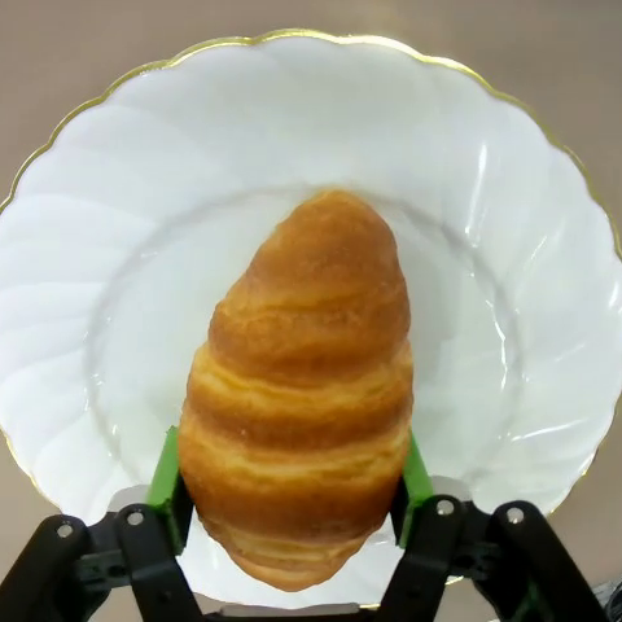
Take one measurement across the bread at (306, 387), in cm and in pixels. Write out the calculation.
True size ≈ 5.7 cm
Endpoints: (197, 352), (411, 422)
Size in pixels = √((411 - 197)² + (422 - 352)²) = 225 px
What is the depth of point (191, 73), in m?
0.098
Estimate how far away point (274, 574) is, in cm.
12.5
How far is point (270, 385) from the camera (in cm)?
10.2
